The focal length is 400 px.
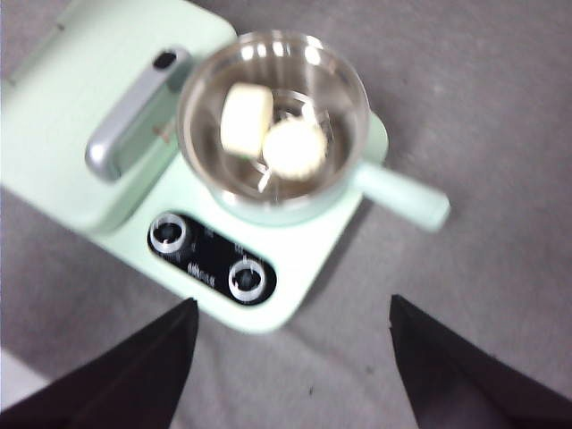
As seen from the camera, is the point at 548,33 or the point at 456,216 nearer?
the point at 456,216

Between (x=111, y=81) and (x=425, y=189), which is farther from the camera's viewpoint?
(x=111, y=81)

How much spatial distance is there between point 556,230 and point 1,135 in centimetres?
57.0

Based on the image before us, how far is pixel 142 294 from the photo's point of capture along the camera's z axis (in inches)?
16.79

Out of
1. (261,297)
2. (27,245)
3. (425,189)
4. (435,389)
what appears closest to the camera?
(435,389)

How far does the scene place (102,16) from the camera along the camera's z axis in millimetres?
407

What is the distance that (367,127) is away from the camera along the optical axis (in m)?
0.304

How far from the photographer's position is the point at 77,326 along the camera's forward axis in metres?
0.419

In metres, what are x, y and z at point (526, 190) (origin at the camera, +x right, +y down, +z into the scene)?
(0.261, -0.025, 0.452)

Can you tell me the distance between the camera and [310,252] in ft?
1.252

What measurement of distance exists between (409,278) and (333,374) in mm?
127

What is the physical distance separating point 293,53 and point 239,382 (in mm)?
315

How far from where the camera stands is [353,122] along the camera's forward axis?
312 mm

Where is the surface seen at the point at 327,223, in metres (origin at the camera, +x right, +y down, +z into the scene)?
(0.033, 0.010, 0.388)

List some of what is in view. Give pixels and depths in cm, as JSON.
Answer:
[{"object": "small steamer", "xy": [344, 85], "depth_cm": 31.4}, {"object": "rounder ribbed bun", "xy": [295, 147], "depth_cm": 33.2}, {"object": "smooth bun", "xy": [245, 118], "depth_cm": 33.7}]

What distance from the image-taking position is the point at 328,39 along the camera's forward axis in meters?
0.505

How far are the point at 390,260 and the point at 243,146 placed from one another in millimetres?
204

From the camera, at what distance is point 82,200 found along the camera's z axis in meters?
0.362
